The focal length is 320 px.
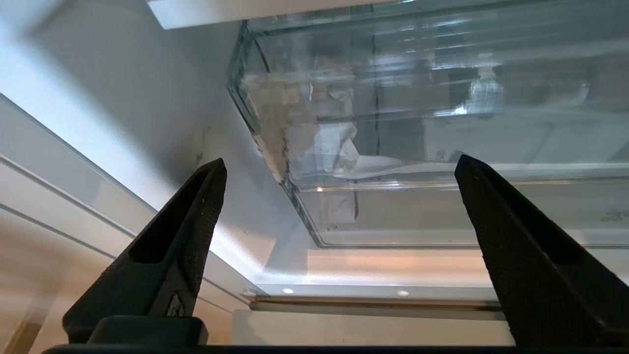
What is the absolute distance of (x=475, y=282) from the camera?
0.189 metres

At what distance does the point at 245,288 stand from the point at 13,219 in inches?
6.57

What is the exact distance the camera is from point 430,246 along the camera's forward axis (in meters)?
0.198

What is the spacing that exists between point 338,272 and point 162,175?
126mm

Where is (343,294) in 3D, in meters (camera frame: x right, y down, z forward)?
(0.019, 0.082, 0.224)

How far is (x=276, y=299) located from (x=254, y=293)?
0.018m

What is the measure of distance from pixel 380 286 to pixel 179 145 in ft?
0.511

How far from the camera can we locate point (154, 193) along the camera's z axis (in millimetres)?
121

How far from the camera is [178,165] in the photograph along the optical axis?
121 millimetres

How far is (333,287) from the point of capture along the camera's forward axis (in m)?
0.217

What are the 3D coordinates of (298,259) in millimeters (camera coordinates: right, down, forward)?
(-12, 53, 207)

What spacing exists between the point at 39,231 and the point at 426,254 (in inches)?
10.88

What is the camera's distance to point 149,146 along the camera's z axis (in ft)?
0.359

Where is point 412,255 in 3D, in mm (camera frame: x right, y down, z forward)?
(60, 48, 197)

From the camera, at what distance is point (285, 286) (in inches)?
8.75

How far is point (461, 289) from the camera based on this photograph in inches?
7.99

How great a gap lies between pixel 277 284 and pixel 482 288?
0.135 metres

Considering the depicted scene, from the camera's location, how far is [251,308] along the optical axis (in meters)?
0.245
